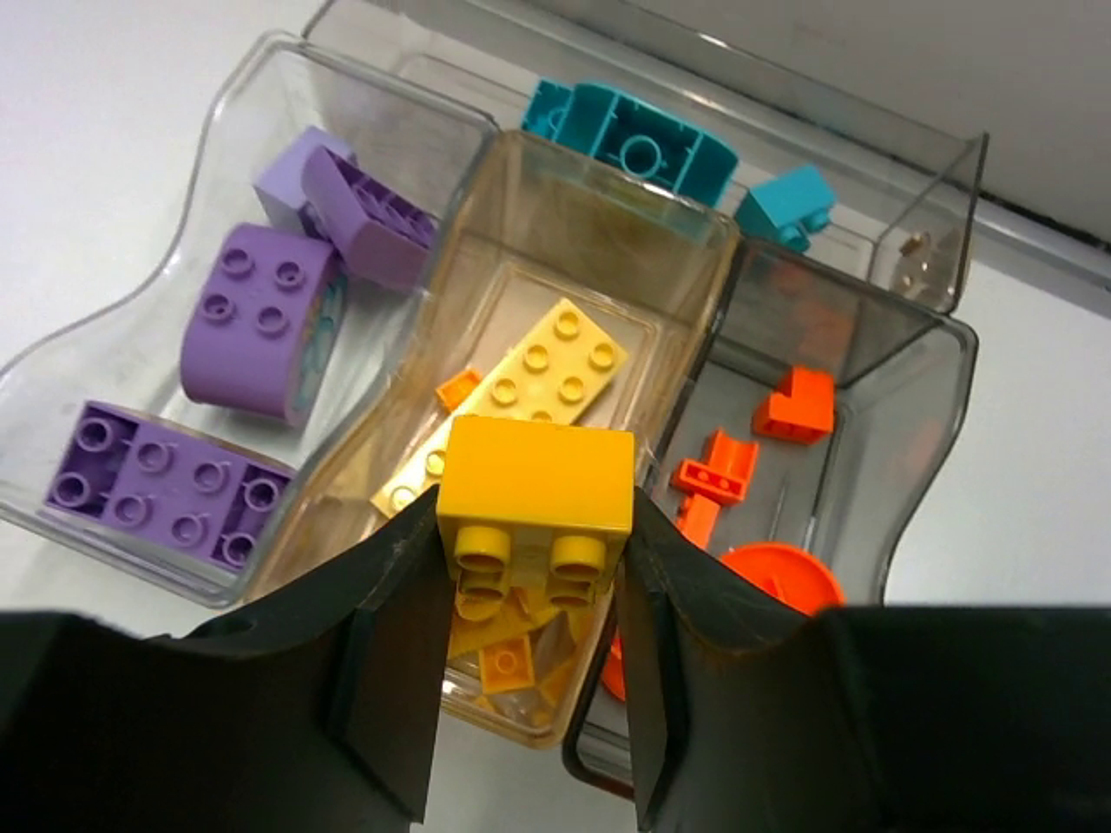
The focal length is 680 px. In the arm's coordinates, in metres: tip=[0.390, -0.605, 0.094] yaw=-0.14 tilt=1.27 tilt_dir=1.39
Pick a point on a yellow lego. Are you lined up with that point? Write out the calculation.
Yellow lego: pixel (533, 507)
Going straight down, the gripper lands at: (533, 500)
Gap right in the picture ≈ -0.003 m
Gap up in the picture ≈ -0.013 m
Picture right, in the arm's axes = (cos(yaw), sin(yaw)) = (cos(-0.14), sin(-0.14)) = (0.990, -0.140)
Picture up, in the arm's axes = (-sin(yaw), cos(yaw)) = (0.140, 0.990)
Move = gap right · picture right + gap up · picture up = -0.003 · (0.990, -0.140) + (-0.013) · (0.140, 0.990) = (-0.005, -0.012) m
Target = tip + move = (0.390, -0.605) + (-0.005, -0.012) = (0.385, -0.617) m
Length of the move = √((-0.005)² + (-0.012)²) = 0.013 m
Lined up (within 0.02 m)? 0.013 < 0.02, so yes
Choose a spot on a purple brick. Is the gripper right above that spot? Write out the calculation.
Purple brick: pixel (160, 485)
Going straight down, the gripper lands at: (533, 500)
Gap right in the picture ≈ -0.100 m
Gap up in the picture ≈ 0.013 m
Picture right, in the arm's axes = (cos(yaw), sin(yaw)) = (cos(-0.14), sin(-0.14)) = (0.990, -0.140)
Picture up, in the arm's axes = (-sin(yaw), cos(yaw)) = (0.140, 0.990)
Move = gap right · picture right + gap up · picture up = -0.100 · (0.990, -0.140) + 0.013 · (0.140, 0.990) = (-0.097, 0.027) m
Target = tip + move = (0.390, -0.605) + (-0.097, 0.027) = (0.293, -0.578) m
Length of the move = √((-0.097)² + 0.027²) = 0.101 m
Lined up (within 0.02 m)? 0.101 ≥ 0.02, so no
